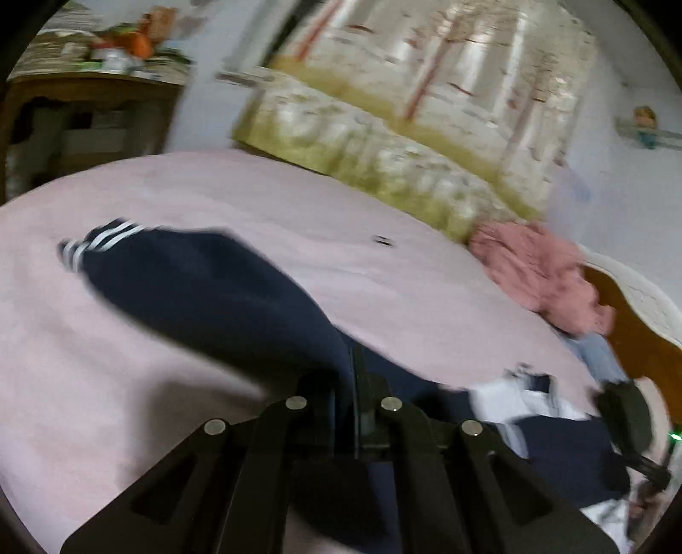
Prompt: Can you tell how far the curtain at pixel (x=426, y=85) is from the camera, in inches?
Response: 32.9 inches

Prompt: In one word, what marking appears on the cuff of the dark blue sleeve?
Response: Stripes

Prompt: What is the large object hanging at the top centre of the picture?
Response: It is a curtain.

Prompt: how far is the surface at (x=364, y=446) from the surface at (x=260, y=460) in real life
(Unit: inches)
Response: 1.1 inches

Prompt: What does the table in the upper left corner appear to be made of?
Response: The table appears to be made of wood.

